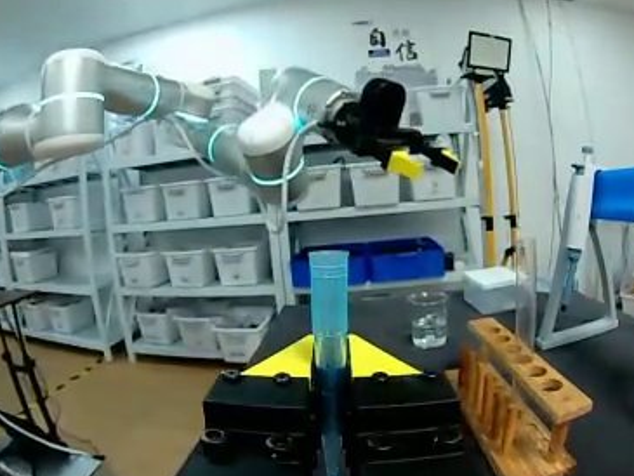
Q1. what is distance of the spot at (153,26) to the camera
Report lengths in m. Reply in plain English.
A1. The camera sees the spot at (153,26) at a depth of 2.574 metres.

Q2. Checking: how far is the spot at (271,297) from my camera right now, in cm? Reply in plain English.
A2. The camera sees the spot at (271,297) at a depth of 234.7 centimetres.

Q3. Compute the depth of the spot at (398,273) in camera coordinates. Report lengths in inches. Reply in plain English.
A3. From where the picture was taken, the spot at (398,273) is about 76.9 inches away.

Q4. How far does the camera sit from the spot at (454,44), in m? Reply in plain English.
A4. The spot at (454,44) sits 2.345 metres from the camera.

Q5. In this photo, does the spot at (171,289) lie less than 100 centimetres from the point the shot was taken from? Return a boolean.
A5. false

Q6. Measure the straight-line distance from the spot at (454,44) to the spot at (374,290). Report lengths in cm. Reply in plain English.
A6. distance from the spot at (454,44) to the spot at (374,290) is roughly 190.4 centimetres

